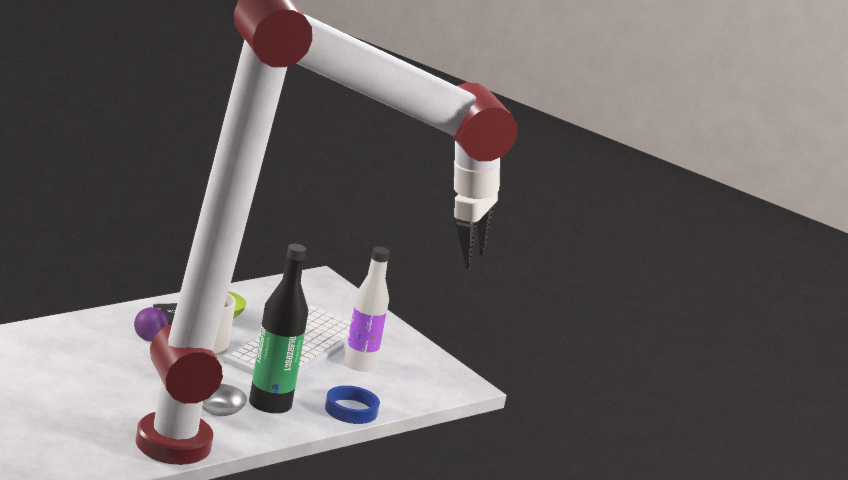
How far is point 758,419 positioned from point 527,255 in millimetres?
932

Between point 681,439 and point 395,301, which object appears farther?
point 395,301

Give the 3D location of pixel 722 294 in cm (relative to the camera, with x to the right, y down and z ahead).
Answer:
(81.2, 14.8, 647.1)

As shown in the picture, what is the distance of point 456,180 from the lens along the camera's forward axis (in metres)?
3.894

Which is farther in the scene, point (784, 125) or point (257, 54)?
point (784, 125)

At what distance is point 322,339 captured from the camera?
171.37 inches

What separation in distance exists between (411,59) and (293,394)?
3.718 m

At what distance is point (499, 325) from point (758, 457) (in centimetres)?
78.4

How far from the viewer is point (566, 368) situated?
19.340 feet

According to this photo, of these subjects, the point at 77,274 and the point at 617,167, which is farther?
the point at 617,167

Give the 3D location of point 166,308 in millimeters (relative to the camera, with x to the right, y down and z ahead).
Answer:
(-470, 125, 4335)

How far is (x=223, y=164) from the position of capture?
3715mm

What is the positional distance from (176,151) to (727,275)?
5.188 ft

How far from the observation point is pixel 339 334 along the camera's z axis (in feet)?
14.381

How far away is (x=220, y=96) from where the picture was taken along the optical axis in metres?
7.139

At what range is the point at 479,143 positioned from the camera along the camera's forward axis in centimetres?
381.8

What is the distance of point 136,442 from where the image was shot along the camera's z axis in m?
3.917
